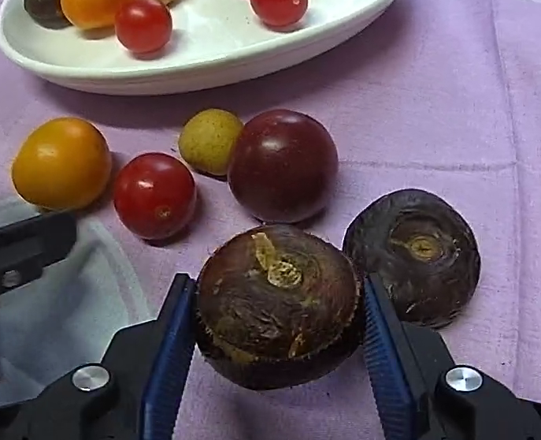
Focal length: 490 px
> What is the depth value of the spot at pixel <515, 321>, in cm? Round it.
~14 cm.
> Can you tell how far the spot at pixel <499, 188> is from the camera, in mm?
~170 mm.
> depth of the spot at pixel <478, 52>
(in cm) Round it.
~21 cm.
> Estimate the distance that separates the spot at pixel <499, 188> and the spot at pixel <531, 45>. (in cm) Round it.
~9 cm.
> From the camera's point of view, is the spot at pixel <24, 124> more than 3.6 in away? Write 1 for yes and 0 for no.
1
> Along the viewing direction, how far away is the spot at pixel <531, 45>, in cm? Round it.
~21 cm.
